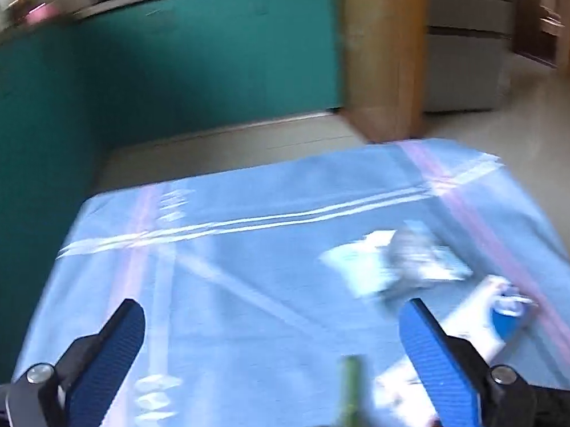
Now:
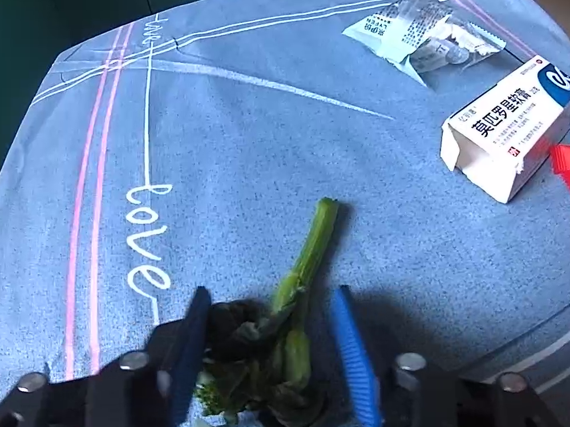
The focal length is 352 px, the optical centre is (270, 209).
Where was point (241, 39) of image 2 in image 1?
[246, 241]
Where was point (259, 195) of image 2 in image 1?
[237, 404]
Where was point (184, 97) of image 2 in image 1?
[193, 297]
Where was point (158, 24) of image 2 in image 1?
[179, 198]
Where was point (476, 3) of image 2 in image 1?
[465, 194]
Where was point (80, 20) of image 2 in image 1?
[114, 120]
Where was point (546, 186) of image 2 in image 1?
hidden
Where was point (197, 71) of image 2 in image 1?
[205, 274]
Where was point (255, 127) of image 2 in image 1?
[242, 344]
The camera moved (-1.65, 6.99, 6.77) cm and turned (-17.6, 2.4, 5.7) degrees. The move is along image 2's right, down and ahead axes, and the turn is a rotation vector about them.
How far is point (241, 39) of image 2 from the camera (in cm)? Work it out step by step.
Match in image 1: (246, 241)
Lens distortion: too large to triangulate
Depth: about 26.8 cm
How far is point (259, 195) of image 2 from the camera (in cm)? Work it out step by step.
Match in image 1: (237, 404)
Lens distortion: too large to triangulate
Depth: about 16.7 cm
